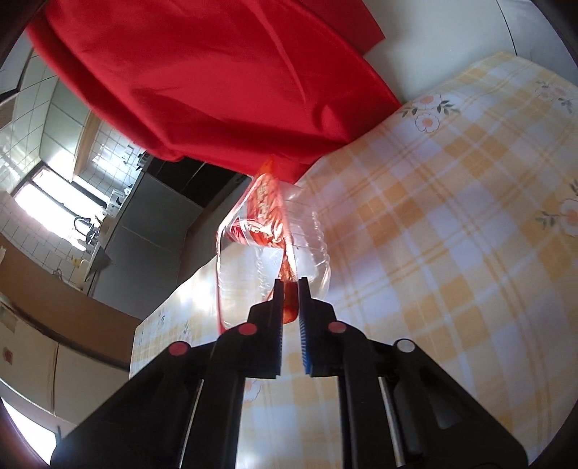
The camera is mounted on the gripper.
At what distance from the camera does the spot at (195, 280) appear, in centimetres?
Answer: 39.0 cm.
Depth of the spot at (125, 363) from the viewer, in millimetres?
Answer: 852 mm.
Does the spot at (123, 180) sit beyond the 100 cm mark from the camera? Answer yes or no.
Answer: Yes.
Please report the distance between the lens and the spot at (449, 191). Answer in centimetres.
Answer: 14.1 cm.
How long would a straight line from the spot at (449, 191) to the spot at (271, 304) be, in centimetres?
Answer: 15.5 cm.
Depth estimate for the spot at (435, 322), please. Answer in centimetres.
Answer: 11.0 cm.
